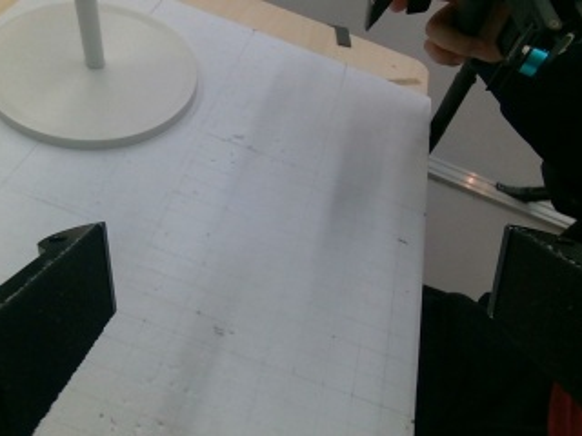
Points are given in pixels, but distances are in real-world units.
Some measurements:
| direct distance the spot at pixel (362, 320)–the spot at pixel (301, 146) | 8 in |
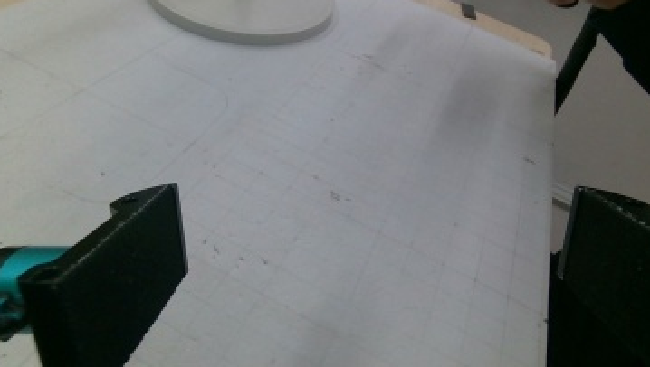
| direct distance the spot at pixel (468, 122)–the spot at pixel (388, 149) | 4 in |
